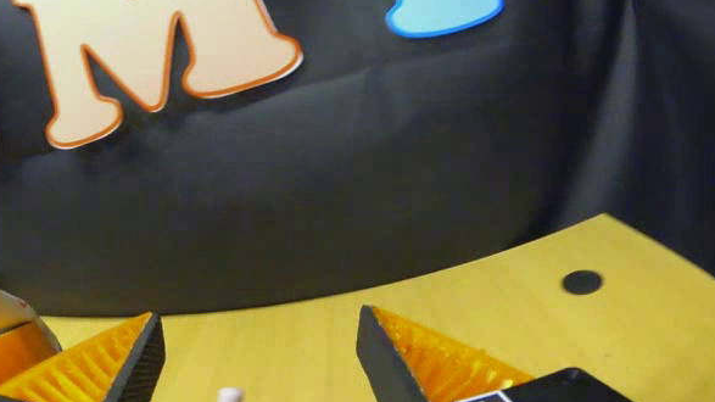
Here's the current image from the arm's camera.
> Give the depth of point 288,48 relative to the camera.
About 42.9 centimetres
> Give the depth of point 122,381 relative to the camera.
About 8.7 centimetres
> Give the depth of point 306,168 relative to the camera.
About 47.6 centimetres
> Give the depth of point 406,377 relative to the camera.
About 10.8 centimetres
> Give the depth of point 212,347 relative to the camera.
About 44.4 centimetres
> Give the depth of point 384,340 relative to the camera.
About 13.3 centimetres
